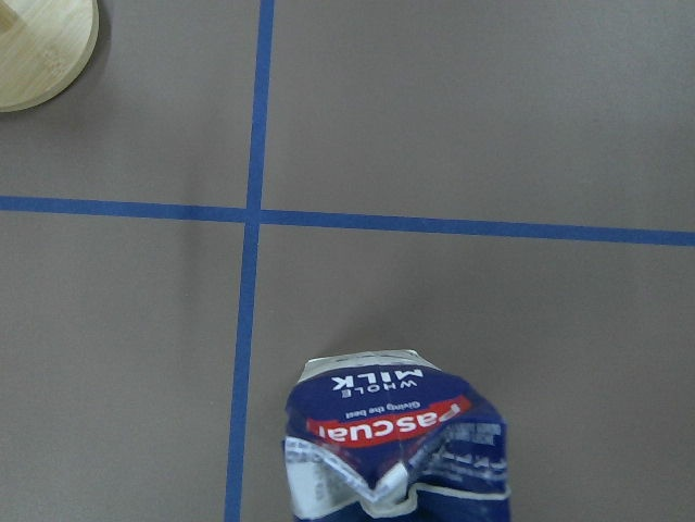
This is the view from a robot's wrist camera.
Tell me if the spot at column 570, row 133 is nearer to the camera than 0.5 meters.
Yes
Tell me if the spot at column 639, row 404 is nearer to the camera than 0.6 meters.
Yes
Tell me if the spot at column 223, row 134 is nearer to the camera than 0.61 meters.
Yes
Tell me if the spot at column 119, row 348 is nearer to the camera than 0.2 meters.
No
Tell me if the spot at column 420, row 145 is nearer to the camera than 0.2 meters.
No
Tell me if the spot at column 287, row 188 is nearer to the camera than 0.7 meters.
Yes
